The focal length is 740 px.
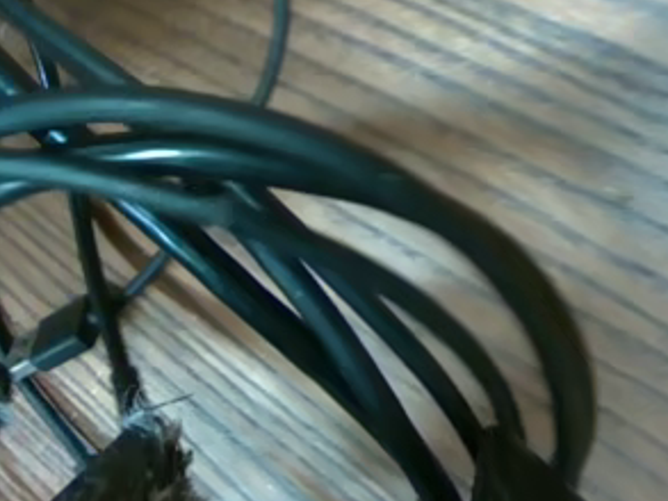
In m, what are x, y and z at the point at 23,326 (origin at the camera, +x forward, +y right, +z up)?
(0.211, -0.088, -0.021)

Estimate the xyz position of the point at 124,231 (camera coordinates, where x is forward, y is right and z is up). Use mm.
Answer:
(198, -56, 5)

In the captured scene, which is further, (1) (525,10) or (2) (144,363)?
(2) (144,363)

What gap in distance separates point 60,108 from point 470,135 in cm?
10.9

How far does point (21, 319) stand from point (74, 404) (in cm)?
2.8

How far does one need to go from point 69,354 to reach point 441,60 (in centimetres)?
12.1

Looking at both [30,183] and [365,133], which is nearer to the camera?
[30,183]

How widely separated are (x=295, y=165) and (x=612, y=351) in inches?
4.41

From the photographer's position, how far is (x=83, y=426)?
20.7 cm

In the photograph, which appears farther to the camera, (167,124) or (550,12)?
(550,12)

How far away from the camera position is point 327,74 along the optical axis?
0.178 meters

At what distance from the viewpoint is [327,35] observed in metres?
0.177

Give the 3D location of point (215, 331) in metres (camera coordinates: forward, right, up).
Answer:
(0.193, -0.031, -0.020)

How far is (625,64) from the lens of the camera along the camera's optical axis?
0.520 ft

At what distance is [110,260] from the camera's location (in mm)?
200

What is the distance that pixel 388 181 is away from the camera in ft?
0.278

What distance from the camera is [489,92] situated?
0.168m

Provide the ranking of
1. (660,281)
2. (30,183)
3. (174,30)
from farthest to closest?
(174,30), (660,281), (30,183)

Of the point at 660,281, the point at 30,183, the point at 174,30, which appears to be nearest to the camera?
the point at 30,183

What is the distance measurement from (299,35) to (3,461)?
0.147 m

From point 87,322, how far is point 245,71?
0.078 m

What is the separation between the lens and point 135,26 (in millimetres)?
192

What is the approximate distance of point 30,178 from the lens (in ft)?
0.259
